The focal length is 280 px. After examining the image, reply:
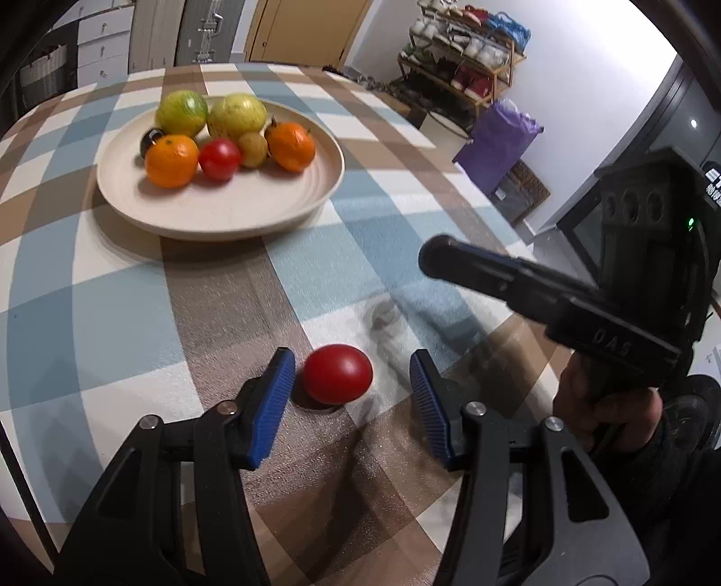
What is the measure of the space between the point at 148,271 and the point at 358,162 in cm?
22.5

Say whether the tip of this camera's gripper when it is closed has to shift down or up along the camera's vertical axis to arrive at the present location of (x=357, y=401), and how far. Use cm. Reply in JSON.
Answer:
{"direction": "down", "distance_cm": 2.9}

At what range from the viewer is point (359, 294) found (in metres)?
0.179

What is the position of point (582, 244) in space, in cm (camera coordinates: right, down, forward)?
(180.9, -30.0, 161.4)

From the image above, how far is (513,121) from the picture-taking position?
1017mm

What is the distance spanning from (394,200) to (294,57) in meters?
2.628

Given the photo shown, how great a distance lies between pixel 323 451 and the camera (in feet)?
0.386

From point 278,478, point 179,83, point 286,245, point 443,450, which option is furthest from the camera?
point 179,83

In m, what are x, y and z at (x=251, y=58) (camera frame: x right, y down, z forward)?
(-0.876, -1.927, 1.692)

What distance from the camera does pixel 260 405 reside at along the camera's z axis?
0.077 m

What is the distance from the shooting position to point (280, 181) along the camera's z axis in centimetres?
20.7

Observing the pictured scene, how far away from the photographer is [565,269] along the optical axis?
1.546 metres

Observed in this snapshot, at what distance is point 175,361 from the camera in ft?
0.374

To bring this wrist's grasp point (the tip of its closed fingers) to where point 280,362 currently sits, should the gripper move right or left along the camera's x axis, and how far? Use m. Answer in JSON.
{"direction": "left", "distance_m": 0.028}

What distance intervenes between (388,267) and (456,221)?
128 millimetres

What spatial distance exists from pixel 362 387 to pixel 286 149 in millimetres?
175

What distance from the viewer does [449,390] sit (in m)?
0.086

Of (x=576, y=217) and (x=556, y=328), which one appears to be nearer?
(x=556, y=328)

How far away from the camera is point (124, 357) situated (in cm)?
10.2

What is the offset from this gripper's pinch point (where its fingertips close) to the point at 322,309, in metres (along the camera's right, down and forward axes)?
(-0.017, -0.018, 0.032)

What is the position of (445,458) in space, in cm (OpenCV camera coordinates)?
(2.6, 5.0, 6.4)

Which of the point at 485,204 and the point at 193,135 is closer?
the point at 193,135

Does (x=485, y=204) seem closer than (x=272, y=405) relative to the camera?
No

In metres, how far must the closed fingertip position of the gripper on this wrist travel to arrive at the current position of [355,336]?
0.031

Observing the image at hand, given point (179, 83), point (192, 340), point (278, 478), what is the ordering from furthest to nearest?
1. point (179, 83)
2. point (192, 340)
3. point (278, 478)

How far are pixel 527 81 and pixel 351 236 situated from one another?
171.0 cm

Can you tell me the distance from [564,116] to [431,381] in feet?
5.575
